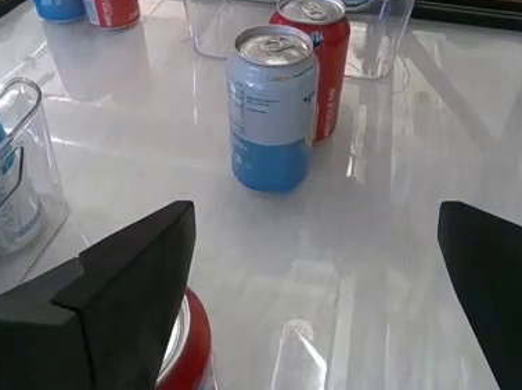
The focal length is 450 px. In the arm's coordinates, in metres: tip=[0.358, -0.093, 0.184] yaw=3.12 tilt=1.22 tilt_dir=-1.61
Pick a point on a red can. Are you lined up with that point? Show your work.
Red can: at (189, 342)
Spot straight below the gripper: below the picture
Offset right in the picture: about -0.041 m
Offset up in the picture: about 0.005 m
Picture right, in the arm's axes = (cos(yaw), sin(yaw)) = (cos(3.12), sin(3.12)) = (-1.000, 0.022)
Picture up, in the arm's axes = (-sin(yaw), cos(yaw)) = (-0.022, -1.000)
Move = offset right * picture right + offset up * picture up = -0.041 * (-1.000, 0.022) + 0.005 * (-0.022, -1.000) = (0.041, -0.006) m
Goal = tip + move = (0.358, -0.093) + (0.041, -0.006) = (0.399, -0.099) m
Length of the move = sqrt(0.041^2 + (-0.006)^2) = 0.041 m
Lined up (within 0.02 m)? 0.041 >= 0.02, so no
